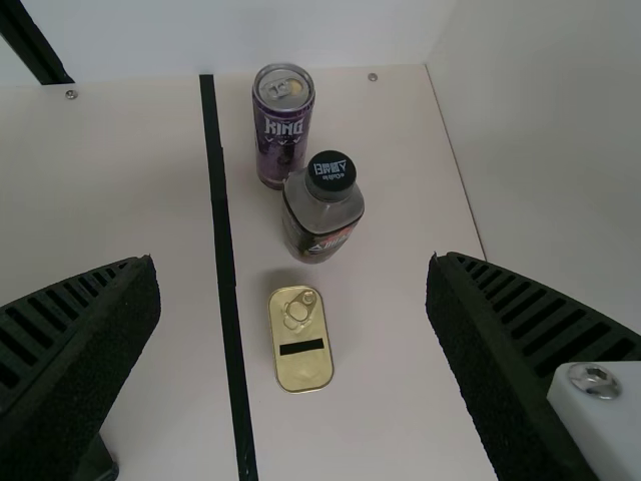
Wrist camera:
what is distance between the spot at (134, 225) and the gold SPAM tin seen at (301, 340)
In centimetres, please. The real-world distance between the spot at (134, 225) and the gold SPAM tin seen at (301, 340) is approximately 23.3 centimetres.
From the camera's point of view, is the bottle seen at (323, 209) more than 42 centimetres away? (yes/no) No.
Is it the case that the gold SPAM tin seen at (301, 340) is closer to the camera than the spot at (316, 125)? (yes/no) Yes.
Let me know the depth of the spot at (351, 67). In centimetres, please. The range from the camera to the spot at (351, 67) is 56.0 centimetres.
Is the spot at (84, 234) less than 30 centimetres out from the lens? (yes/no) No.
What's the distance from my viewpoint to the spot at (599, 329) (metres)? The spot at (599, 329) is at a depth of 0.073 metres.
